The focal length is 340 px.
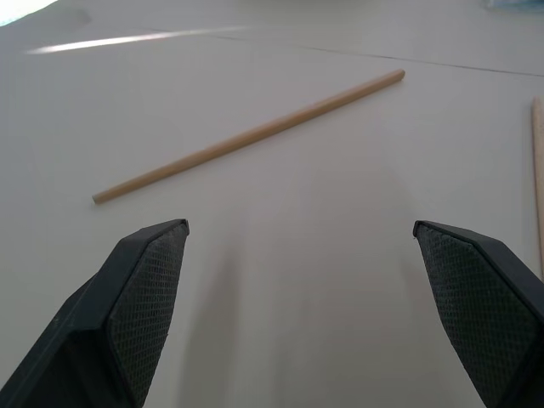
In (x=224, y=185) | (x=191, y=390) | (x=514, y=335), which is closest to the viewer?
(x=514, y=335)

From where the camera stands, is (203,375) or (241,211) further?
(241,211)

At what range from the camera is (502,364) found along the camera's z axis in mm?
64

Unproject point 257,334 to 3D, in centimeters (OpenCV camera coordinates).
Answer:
(-0.5, 4.5, 11.7)

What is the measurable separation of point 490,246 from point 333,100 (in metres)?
0.161

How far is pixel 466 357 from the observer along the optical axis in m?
0.076

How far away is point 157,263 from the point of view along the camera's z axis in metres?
0.078

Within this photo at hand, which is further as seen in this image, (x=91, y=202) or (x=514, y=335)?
(x=91, y=202)

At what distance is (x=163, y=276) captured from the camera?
82 mm

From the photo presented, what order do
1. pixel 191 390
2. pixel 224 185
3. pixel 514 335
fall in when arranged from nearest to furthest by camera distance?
1. pixel 514 335
2. pixel 191 390
3. pixel 224 185

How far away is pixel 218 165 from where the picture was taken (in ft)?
0.583

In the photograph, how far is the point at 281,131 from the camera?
197mm

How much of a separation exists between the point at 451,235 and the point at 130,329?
0.076 m

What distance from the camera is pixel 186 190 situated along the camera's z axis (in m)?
0.165

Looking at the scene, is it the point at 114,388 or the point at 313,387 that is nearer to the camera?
the point at 114,388

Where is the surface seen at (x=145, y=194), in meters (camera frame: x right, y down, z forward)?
(-0.060, -0.006, 0.164)

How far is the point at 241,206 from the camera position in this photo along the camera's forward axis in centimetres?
15.7

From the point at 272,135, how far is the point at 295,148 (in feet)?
0.056

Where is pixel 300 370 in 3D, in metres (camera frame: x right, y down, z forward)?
(0.010, 0.053, 0.108)

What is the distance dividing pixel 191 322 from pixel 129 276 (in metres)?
0.060

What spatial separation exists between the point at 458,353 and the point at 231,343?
69 mm

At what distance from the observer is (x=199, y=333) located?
0.116m
